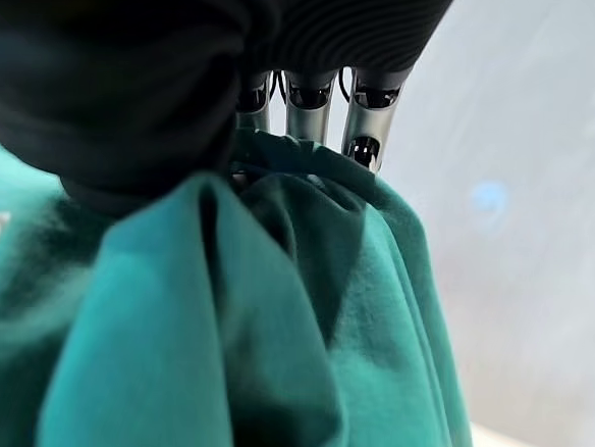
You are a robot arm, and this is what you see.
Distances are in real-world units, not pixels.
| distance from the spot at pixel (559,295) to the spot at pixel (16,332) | 22 inches |
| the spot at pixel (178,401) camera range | 2 inches |
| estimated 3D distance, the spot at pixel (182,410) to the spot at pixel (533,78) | 24 inches |
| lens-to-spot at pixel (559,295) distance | 18 inches |
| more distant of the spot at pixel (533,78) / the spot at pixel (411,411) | the spot at pixel (533,78) |
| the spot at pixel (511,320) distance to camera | 19 inches |
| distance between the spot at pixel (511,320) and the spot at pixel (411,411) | 20 inches |
